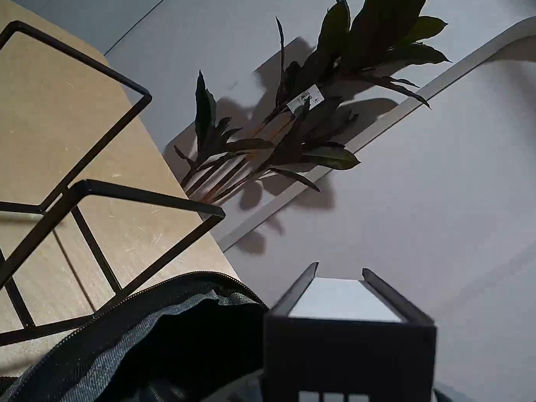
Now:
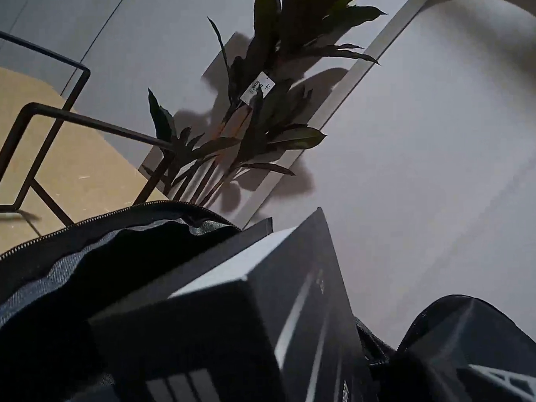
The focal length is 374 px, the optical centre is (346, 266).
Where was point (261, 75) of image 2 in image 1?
[313, 88]
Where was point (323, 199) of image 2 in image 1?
[341, 221]
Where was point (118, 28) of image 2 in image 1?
out of view
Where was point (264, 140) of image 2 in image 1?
[299, 150]
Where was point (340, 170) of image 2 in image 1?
[364, 197]
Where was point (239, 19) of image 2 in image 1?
[305, 25]
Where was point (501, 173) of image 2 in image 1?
[520, 240]
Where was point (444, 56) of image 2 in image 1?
[494, 113]
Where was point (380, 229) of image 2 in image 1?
[389, 263]
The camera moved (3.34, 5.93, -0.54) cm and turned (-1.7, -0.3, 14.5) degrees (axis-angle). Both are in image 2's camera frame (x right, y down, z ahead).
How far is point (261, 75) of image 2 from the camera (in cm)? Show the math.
In image 1: (313, 88)
Lens distortion: too large to triangulate
Depth by eye ≈ 130.0 cm
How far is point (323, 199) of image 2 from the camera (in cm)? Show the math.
In image 1: (341, 221)
Lens distortion: small
Corrected for the turn = (341, 221) rotated by (1.7, 0.3, -14.5) degrees = (330, 212)
Parallax in y = 212 - 199 = 13 px
Pixels from centre = 212 - 266 = -54 px
Depth = (focal length · move down - pixels from centre · move ahead) / parallax = (374 · 5.93 - (-54) · (-0.54)) / 13 = (2217.82 - 29.16) / 13 = 2188.66 / 13 = 168.4 cm
